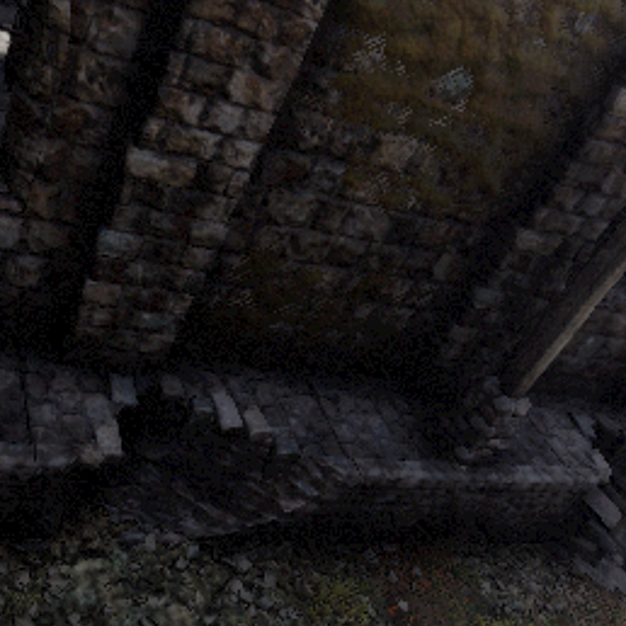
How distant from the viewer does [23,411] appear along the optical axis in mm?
8044

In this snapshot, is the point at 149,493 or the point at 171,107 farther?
the point at 149,493

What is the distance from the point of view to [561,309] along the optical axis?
986cm

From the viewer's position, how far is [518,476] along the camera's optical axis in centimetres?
1121

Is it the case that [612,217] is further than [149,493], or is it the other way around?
[612,217]

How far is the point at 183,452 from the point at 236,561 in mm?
1459

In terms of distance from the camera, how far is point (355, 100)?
8391mm

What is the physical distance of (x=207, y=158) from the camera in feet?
25.5

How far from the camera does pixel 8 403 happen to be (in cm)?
802

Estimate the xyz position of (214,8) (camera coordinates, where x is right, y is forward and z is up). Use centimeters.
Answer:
(-90, 678, 270)

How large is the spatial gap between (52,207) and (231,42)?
2506 mm

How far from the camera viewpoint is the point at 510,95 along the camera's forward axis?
30.0 feet

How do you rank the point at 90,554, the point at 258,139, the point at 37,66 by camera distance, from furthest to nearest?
the point at 90,554 > the point at 258,139 > the point at 37,66

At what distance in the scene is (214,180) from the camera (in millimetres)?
7980

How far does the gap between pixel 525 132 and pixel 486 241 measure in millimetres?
1631

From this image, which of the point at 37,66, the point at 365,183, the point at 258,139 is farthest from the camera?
the point at 365,183

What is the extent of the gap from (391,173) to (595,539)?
729cm

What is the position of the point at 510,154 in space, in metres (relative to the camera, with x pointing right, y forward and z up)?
(2.33, 9.76, 1.94)

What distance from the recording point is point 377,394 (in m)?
11.4

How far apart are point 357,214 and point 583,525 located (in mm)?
6803

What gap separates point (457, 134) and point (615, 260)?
230 cm

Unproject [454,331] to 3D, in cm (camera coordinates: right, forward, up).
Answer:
(191, 1115, -24)
